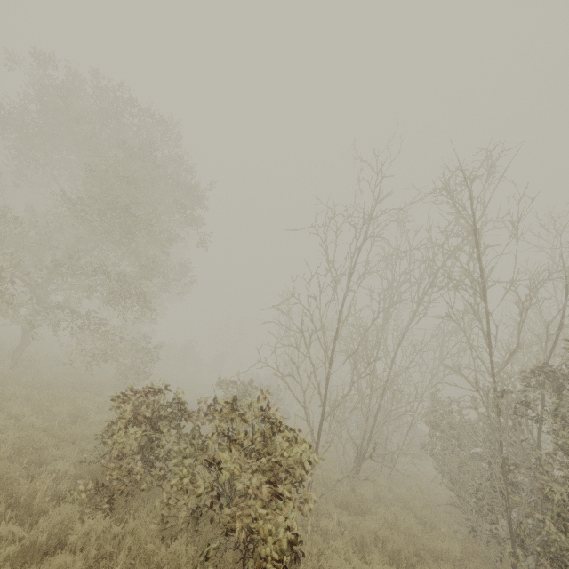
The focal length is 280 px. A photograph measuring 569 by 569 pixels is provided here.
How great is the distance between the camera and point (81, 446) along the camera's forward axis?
726cm

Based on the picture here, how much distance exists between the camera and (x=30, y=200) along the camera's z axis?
2331 centimetres

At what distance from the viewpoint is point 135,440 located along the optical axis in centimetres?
524

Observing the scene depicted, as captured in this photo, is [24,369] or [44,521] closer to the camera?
[44,521]

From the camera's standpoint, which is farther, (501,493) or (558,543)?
(501,493)

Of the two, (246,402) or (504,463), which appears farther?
(504,463)

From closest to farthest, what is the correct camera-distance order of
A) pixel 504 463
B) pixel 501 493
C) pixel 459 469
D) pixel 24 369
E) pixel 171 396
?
pixel 504 463 → pixel 501 493 → pixel 459 469 → pixel 24 369 → pixel 171 396

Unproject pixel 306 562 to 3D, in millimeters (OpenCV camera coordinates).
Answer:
(392, 4997, 5117)

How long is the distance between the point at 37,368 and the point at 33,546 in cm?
1226

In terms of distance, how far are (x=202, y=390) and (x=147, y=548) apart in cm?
2004

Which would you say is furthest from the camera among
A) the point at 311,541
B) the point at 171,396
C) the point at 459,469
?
the point at 171,396

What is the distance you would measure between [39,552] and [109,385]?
11787mm

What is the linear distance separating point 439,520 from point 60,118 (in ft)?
78.8

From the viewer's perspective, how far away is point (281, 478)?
4.68 metres

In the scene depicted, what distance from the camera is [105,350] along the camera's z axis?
13828mm

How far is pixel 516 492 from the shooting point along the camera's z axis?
7.70 m

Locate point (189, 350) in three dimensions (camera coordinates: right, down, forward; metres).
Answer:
(-10.57, 7.39, 31.75)

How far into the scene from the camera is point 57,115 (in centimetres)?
1380

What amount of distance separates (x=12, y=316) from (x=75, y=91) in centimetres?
1102

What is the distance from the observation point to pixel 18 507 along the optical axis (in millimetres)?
4758

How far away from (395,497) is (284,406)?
33.0 ft

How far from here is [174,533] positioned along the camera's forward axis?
16.1 feet

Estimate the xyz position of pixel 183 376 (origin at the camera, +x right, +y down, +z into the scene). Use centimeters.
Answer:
(-958, 873, 2700)
